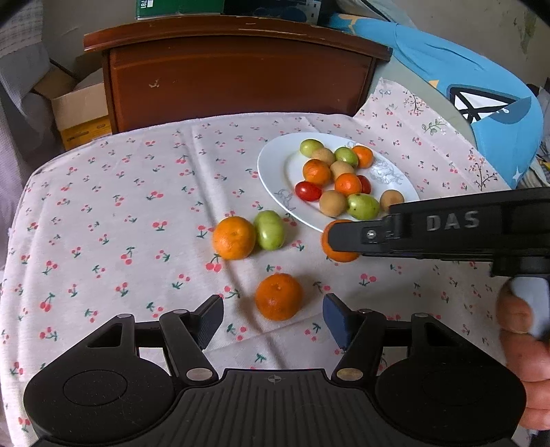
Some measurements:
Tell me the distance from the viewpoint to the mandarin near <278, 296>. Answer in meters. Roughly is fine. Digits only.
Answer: 0.16
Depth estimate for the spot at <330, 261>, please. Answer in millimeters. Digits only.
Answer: 221
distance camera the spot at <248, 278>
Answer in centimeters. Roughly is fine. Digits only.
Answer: 20
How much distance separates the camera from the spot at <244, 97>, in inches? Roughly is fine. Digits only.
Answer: 14
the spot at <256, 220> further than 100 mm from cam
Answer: Yes.
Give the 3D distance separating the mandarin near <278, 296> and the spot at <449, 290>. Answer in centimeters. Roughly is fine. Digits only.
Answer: 18
